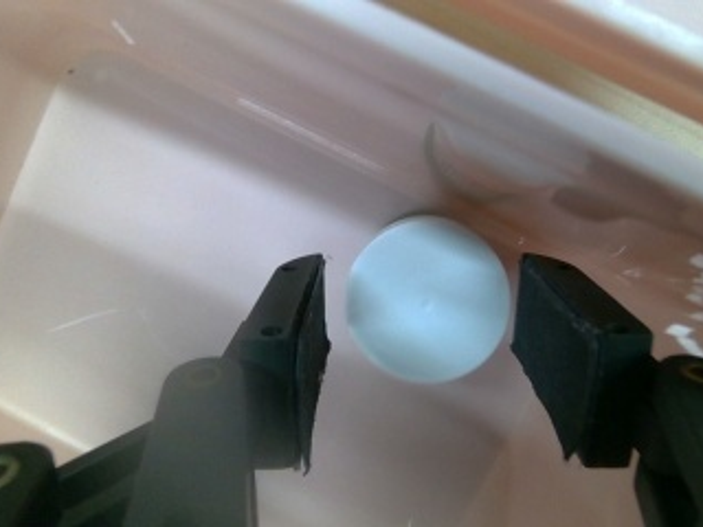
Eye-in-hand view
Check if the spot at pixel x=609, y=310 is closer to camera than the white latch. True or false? No white latch in this image.
Locate a round white cap with one point. x=427, y=299
How far is the spot at pixel x=480, y=468 from me, looking through this camera (centimetres)? A rough figure will do. Number only. 17
